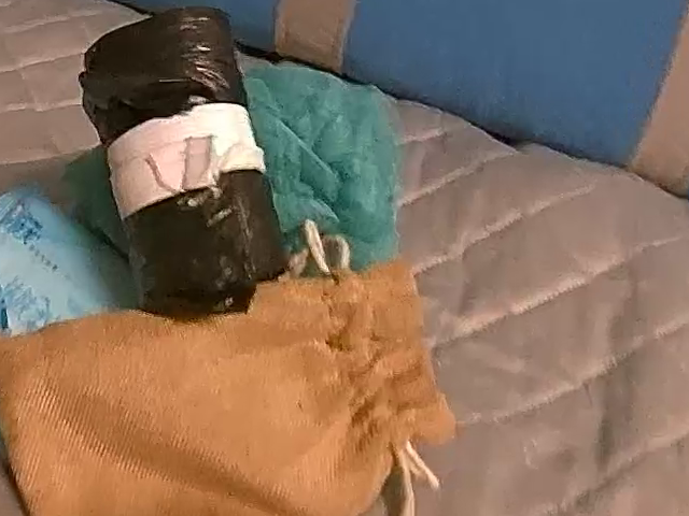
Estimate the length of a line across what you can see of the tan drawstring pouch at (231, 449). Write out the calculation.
True size ≈ 12.2 cm
Edges: (28, 511), (437, 388)
Apparent size = √((437 − 28)² + (511 − 388)²) = 427 px
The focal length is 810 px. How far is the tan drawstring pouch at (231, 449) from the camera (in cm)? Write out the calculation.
Distance = focal length × true size / apparent size = 810 × 12.2 / 427 = 23.1 cm
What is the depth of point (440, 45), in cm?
40.4
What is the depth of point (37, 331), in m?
0.229
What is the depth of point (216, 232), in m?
0.211
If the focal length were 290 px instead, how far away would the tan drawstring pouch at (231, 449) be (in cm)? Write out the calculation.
Distance = focal length × true size / apparent size = 290 × 12.2 / 427 = 8.3 cm
